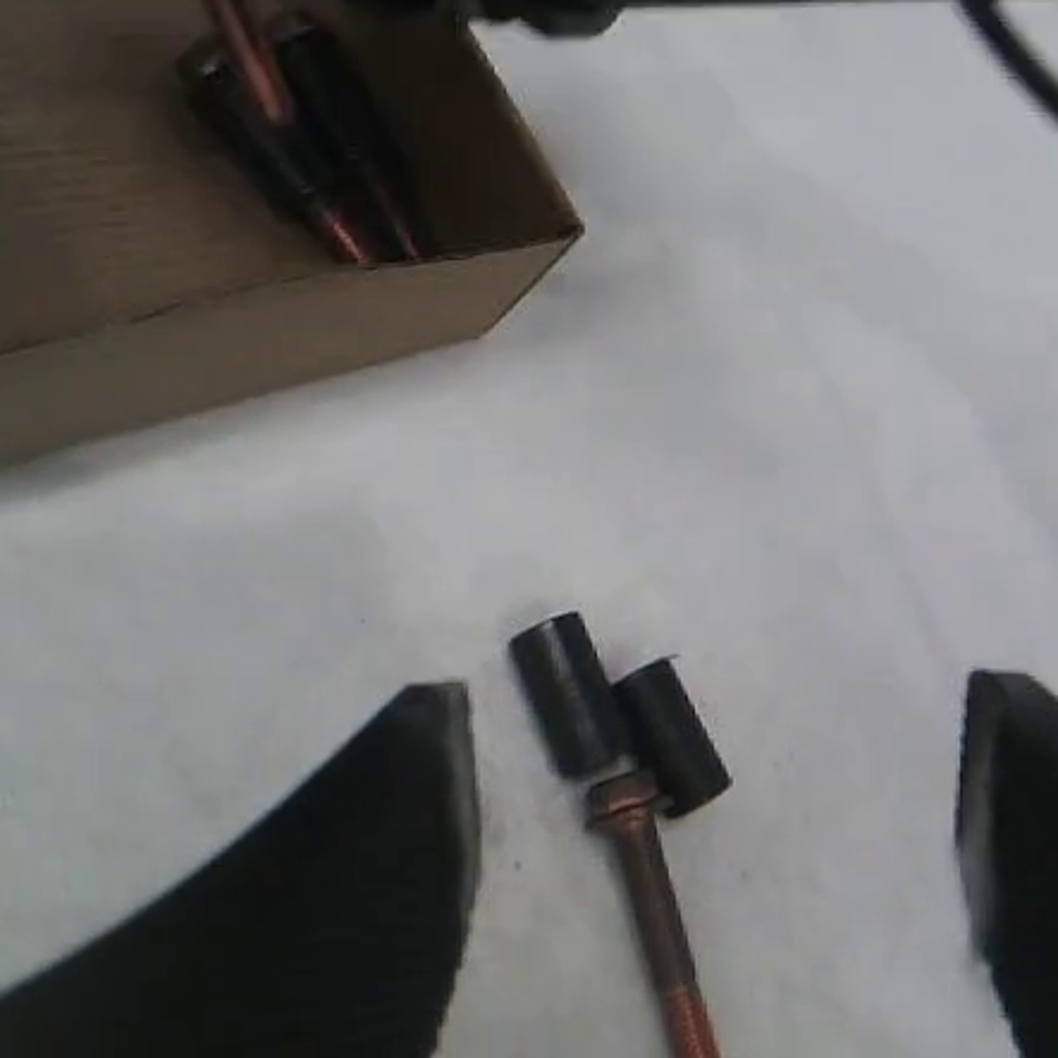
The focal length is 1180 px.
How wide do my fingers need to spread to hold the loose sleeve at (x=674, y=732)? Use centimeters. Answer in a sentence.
The breadth of the loose sleeve at (x=674, y=732) is about 1.7 cm.
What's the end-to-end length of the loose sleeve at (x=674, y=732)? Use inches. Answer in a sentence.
The longest visible dimension of the loose sleeve at (x=674, y=732) is 1.4 in.
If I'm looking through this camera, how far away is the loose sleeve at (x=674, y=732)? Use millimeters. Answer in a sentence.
The loose sleeve at (x=674, y=732) sits 283 mm from the camera.
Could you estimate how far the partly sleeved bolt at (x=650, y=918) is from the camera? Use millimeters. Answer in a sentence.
The partly sleeved bolt at (x=650, y=918) lies at roughly 266 mm from the camera.
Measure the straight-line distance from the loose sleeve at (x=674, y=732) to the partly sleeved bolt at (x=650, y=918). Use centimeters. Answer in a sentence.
The Euclidean distance from the loose sleeve at (x=674, y=732) to the partly sleeved bolt at (x=650, y=918) measures 4.1 cm.
